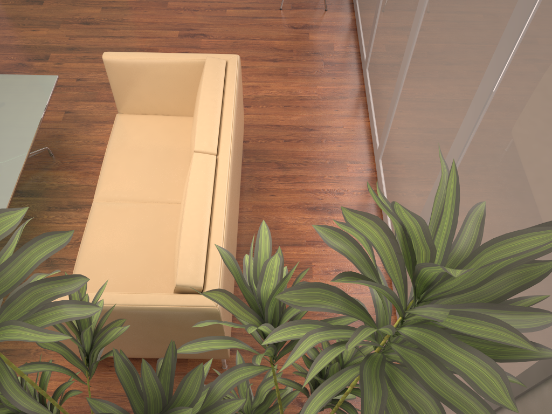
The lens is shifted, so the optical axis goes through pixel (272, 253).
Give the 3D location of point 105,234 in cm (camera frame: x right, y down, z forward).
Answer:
(-95, -10, 270)

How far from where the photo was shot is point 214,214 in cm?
233

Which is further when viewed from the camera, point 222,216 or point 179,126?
point 179,126

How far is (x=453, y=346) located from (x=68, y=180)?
3208 millimetres

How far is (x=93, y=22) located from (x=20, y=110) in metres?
1.94

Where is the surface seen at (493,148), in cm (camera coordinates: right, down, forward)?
(78, -37, 168)

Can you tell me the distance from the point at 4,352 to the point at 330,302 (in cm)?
243

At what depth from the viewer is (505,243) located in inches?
34.7

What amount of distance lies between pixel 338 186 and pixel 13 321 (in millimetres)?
2660

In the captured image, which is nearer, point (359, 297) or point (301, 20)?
point (359, 297)

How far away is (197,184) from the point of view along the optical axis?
2.38 m

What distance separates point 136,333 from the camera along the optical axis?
229 centimetres

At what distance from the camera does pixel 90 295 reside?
2.09m

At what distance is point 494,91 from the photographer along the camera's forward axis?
1.68m

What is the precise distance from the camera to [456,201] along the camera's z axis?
821 mm

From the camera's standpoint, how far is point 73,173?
138 inches

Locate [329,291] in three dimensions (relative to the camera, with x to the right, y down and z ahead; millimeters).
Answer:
(130, 88, 1092)

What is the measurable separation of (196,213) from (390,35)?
76.9 inches

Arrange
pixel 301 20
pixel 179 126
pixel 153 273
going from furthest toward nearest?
pixel 301 20 > pixel 179 126 > pixel 153 273

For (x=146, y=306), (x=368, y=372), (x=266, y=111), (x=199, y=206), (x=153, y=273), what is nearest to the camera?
(x=368, y=372)

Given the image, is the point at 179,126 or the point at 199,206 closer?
the point at 199,206

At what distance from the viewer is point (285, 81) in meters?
4.08

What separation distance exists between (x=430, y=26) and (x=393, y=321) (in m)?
1.64
